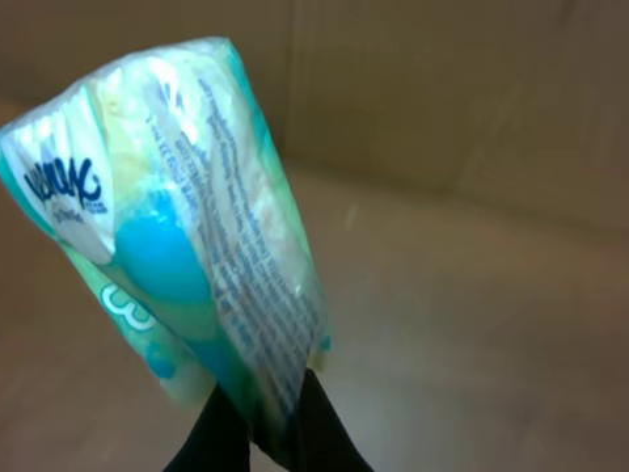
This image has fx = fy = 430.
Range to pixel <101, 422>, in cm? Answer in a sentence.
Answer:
Looking through the camera, pixel <101, 422> is about 28.0 centimeters away.
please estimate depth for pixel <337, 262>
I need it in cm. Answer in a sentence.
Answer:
In camera coordinates, pixel <337, 262> has a depth of 34.9 centimeters.
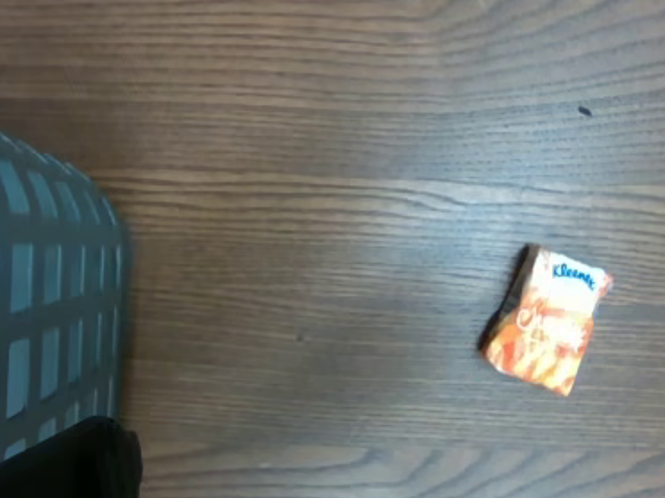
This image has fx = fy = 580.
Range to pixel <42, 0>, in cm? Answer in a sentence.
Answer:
Looking through the camera, pixel <42, 0> is about 36.7 centimeters away.
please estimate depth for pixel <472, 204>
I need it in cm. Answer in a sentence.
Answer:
In camera coordinates, pixel <472, 204> has a depth of 34.4 centimeters.
